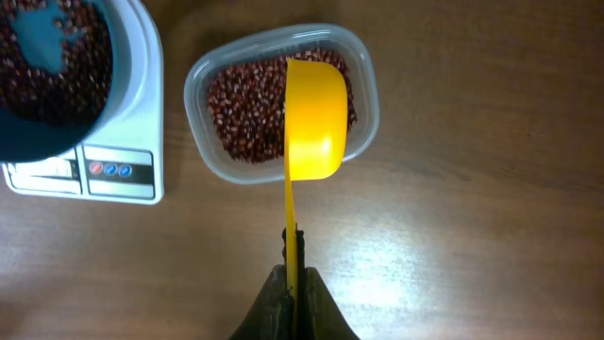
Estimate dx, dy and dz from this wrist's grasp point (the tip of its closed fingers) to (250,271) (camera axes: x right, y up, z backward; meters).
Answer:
(-0.060, -0.091, -0.283)

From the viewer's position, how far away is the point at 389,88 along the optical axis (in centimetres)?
33.4

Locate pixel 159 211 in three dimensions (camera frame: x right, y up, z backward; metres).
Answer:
(-0.158, -0.047, -0.347)

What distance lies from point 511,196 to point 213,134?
36.6 centimetres

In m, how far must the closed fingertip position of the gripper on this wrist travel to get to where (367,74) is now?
0.21

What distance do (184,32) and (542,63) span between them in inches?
15.35

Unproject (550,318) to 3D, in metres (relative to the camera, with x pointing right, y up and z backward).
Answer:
(0.365, -0.216, -0.440)

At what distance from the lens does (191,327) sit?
1.285ft

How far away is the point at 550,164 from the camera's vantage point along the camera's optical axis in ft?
1.23

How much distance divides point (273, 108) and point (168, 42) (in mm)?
124

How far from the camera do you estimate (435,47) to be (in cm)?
32.7

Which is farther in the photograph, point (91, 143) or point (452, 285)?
point (452, 285)

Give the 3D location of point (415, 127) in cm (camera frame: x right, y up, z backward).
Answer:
(13.2, 4.7, -34.8)

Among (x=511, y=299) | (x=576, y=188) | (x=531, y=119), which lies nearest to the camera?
(x=531, y=119)

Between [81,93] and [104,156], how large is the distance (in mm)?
67

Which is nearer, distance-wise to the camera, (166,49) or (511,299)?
(166,49)

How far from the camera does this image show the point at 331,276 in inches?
15.35

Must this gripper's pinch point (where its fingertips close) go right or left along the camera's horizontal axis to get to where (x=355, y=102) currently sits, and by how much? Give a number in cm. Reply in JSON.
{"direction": "right", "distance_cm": 5.4}

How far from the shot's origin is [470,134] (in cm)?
35.6

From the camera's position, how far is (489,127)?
356 mm

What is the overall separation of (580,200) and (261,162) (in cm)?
41.5

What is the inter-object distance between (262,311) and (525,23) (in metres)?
0.41

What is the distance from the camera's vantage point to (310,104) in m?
0.14

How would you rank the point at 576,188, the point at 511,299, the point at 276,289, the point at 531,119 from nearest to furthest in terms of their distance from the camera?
the point at 276,289 → the point at 531,119 → the point at 576,188 → the point at 511,299

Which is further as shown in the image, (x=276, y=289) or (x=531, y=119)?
(x=531, y=119)

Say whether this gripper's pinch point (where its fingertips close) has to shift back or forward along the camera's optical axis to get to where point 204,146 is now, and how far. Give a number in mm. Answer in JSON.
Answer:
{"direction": "forward", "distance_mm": 169}

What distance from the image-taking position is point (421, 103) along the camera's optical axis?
1.120 feet
